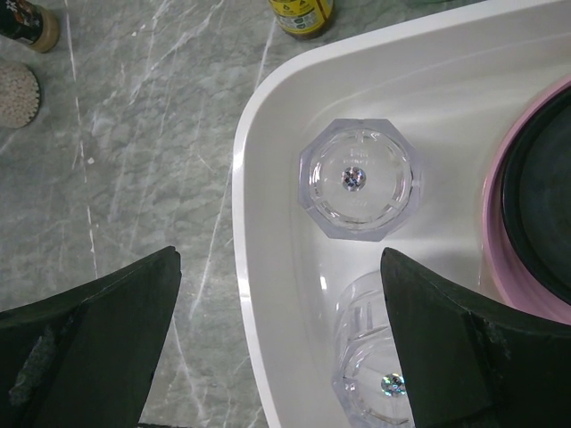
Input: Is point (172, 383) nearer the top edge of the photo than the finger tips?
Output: no
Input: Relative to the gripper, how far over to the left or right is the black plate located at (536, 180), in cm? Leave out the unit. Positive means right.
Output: 15.0
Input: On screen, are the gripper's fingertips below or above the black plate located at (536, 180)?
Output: below
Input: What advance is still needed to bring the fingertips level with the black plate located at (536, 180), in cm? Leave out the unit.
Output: 6.6
